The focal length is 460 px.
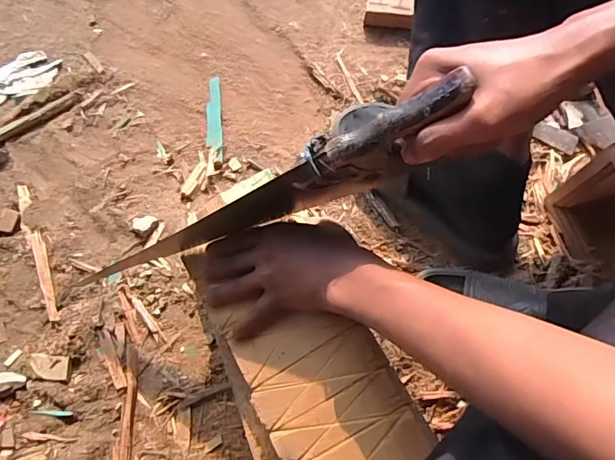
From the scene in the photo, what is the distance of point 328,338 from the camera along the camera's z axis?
0.392 meters

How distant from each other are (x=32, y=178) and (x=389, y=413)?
550mm

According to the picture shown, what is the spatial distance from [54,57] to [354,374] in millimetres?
624

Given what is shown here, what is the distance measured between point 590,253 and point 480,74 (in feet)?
1.221

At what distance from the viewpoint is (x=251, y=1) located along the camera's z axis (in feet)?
2.246

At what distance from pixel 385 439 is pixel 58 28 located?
709 mm

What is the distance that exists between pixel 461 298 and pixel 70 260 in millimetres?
501

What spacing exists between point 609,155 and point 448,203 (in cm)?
15.5

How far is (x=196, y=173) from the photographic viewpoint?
1.980ft

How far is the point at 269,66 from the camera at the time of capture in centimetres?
65.3

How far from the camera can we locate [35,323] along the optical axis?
570mm

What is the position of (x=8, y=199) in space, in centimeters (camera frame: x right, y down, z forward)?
(-39.9, -4.1, 60.7)

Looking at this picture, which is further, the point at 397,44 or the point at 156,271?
the point at 397,44

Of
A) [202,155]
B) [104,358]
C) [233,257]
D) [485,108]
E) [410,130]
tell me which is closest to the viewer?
[485,108]

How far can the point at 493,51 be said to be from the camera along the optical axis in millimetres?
269

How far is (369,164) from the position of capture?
312mm

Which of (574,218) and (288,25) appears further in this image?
(288,25)

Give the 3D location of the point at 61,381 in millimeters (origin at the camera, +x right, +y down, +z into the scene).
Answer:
(-287, 177, 533)

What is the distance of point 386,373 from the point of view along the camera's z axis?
14.72 inches

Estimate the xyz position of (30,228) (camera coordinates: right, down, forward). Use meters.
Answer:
(-0.360, -0.002, 0.592)

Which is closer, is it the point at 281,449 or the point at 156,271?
the point at 281,449

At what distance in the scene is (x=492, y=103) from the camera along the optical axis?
25.3 centimetres

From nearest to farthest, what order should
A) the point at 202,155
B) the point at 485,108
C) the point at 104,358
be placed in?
1. the point at 485,108
2. the point at 104,358
3. the point at 202,155
